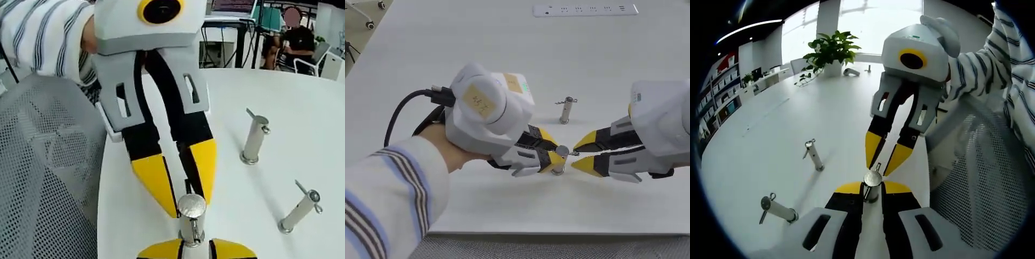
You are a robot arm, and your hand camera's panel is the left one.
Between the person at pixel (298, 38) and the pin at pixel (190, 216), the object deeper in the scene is the person.
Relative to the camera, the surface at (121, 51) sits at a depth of 119mm.
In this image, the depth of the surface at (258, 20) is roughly 1415mm.
